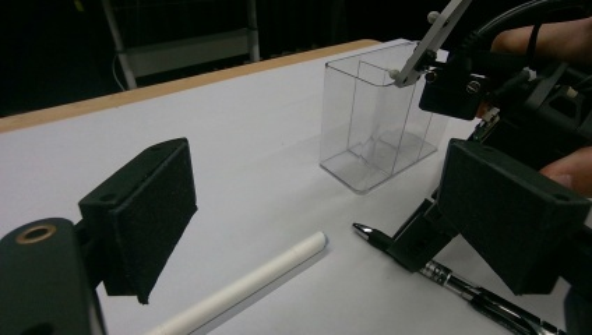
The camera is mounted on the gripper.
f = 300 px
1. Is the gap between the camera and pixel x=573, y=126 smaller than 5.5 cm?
no
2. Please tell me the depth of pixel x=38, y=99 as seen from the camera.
That's 151.1 cm.
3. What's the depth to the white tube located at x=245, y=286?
18.9 cm, roughly.
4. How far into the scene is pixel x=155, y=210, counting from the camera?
Pixel x=155, y=210 sits about 7.6 cm away.
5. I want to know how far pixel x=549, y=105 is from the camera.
About 12.7 cm.
